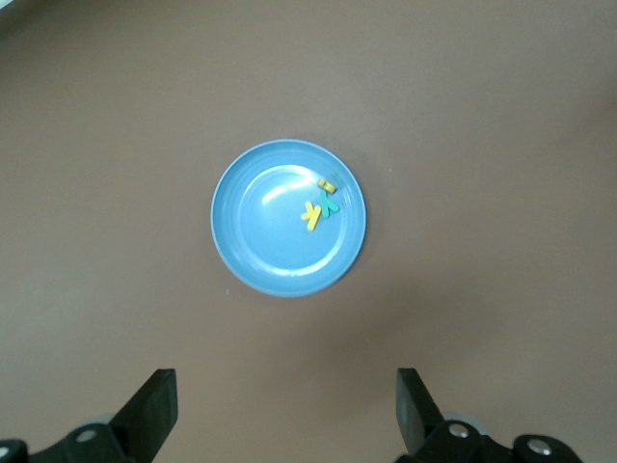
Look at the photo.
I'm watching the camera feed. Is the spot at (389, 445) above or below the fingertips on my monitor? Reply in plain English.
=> In the frame, the spot at (389, 445) is below the fingertips.
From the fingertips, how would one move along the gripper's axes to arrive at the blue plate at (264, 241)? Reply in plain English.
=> 0.053 m left, 0.025 m up and 0.336 m forward, relative to the hand.
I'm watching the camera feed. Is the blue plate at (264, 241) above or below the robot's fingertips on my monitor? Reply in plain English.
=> The blue plate at (264, 241) appears above the robot's fingertips in the image.
